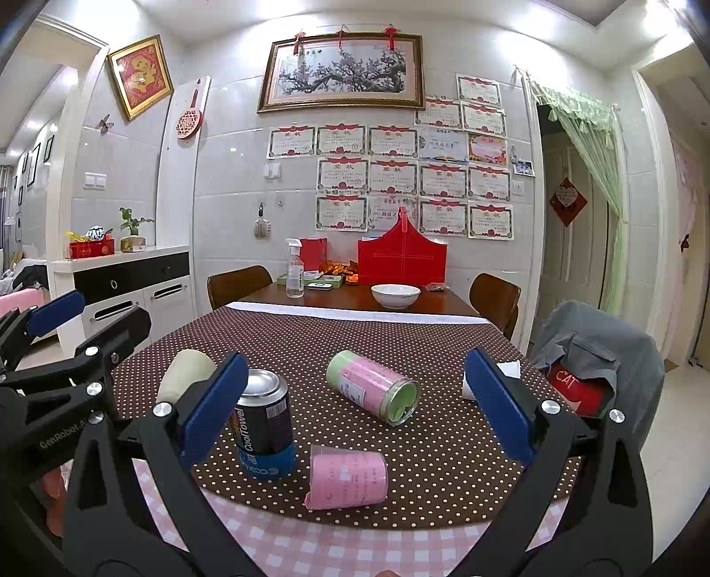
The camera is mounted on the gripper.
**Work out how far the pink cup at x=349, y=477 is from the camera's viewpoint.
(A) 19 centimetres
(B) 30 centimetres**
A

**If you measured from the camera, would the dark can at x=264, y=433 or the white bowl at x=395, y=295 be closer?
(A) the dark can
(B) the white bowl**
A

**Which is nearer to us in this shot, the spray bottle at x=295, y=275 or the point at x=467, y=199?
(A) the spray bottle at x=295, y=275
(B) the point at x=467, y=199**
A

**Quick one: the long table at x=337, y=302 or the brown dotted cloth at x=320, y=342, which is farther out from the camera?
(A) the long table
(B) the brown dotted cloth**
A

